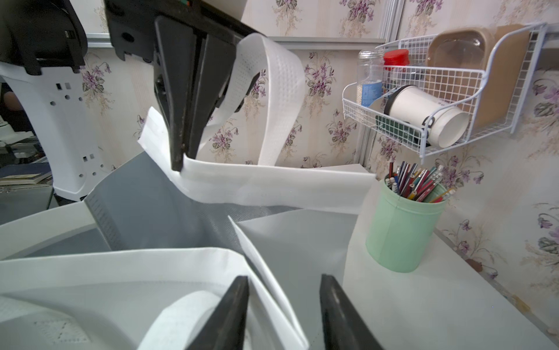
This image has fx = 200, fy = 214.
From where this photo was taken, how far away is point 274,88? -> Maybe 11.6 cm.
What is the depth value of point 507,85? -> Estimated at 32.0 cm.
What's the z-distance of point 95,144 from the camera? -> The depth is 34.4 cm.
